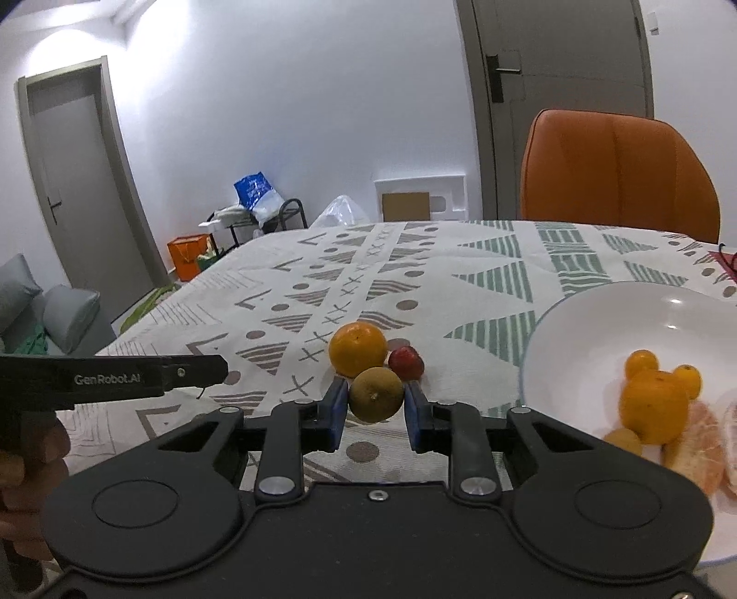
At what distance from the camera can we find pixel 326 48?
1.37 meters

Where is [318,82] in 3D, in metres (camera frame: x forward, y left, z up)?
(1.493, 0.309, 1.144)

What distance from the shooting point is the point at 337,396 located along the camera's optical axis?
0.11 metres

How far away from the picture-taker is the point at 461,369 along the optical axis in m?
0.22

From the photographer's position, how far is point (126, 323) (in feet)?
6.64

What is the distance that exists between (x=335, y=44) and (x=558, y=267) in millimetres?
1685

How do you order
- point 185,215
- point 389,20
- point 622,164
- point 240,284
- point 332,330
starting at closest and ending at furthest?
point 332,330 → point 240,284 → point 622,164 → point 389,20 → point 185,215

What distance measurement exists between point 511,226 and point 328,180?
5.111 ft

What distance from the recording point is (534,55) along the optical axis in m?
1.12

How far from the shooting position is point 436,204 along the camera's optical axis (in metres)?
1.66

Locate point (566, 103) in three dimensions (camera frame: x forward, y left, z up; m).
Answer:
(1.187, -0.852, 0.908)

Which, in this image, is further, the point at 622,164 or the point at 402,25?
the point at 402,25

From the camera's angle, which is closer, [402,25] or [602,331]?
[602,331]

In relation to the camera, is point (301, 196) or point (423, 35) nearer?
point (423, 35)

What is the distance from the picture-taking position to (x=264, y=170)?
187.4cm

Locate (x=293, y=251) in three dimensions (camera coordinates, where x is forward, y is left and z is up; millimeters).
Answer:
(478, 122, 76)

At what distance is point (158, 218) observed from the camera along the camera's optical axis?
232.1 cm

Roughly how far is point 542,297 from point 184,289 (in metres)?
0.46

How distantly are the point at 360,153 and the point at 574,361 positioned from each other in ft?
5.55

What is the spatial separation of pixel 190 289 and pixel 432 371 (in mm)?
372

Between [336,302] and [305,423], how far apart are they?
239mm

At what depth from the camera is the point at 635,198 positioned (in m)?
0.55

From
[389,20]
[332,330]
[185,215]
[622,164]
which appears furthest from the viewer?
[185,215]
